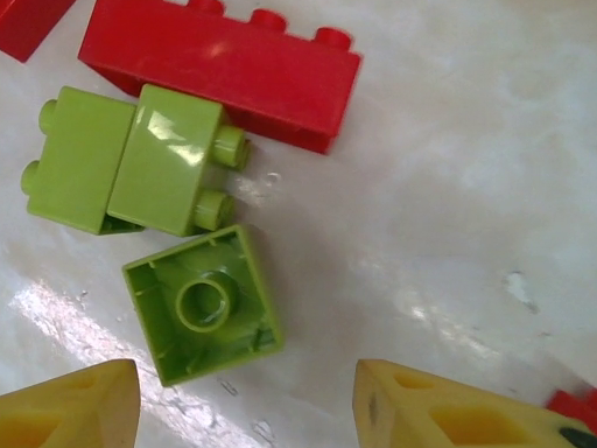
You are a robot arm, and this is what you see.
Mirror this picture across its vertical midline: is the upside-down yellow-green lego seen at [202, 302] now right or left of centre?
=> right
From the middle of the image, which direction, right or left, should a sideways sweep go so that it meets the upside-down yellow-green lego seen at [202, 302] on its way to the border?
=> left
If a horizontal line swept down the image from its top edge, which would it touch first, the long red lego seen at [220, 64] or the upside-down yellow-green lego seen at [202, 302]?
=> the long red lego
